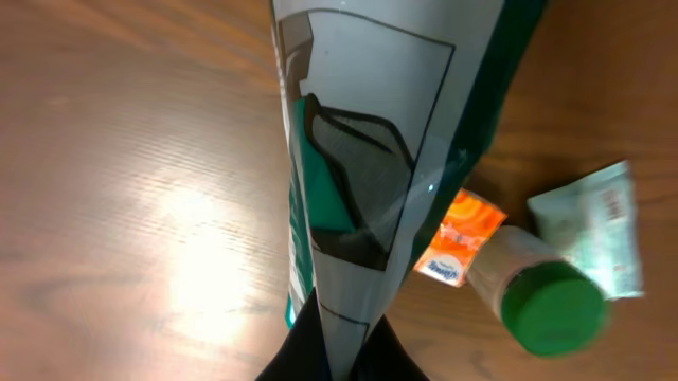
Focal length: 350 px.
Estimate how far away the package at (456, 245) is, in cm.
27.3
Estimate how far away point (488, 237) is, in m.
0.273
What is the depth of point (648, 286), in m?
0.341
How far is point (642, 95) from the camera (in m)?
0.273
